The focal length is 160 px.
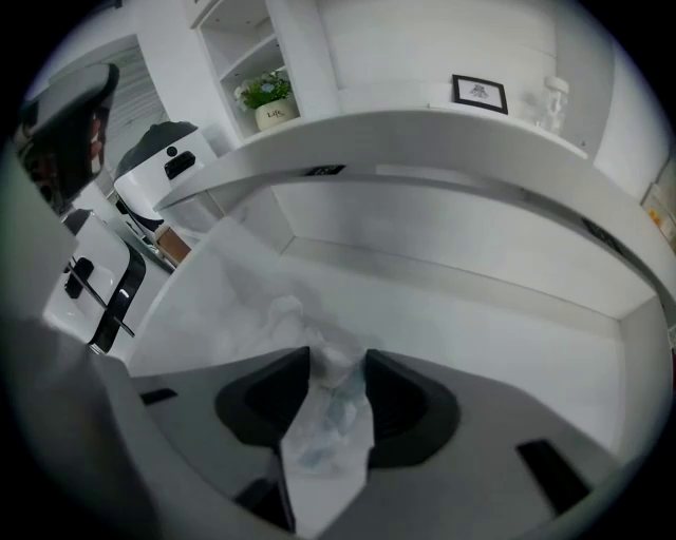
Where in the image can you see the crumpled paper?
(329, 415)

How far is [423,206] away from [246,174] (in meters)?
0.127

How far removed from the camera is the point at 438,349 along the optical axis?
0.362ft

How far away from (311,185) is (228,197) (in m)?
0.088

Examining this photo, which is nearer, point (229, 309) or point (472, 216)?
point (472, 216)

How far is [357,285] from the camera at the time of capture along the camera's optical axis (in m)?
0.157

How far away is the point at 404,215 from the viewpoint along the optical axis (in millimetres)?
129

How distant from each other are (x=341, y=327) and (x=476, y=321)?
123 millimetres

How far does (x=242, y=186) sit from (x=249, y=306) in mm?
132

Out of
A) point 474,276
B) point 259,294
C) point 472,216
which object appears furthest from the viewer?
point 259,294

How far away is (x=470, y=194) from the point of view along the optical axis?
0.300 feet

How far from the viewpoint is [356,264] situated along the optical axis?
0.559 ft

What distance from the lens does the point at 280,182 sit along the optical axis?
0.156m

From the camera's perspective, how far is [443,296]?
133 millimetres

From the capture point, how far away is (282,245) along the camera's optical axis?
19.8 cm

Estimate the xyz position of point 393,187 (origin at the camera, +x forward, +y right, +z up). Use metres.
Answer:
(0.114, 0.042, 0.066)

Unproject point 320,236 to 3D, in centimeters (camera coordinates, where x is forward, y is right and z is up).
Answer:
(19.2, -2.4, 4.2)

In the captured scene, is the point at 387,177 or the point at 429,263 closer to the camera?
the point at 387,177
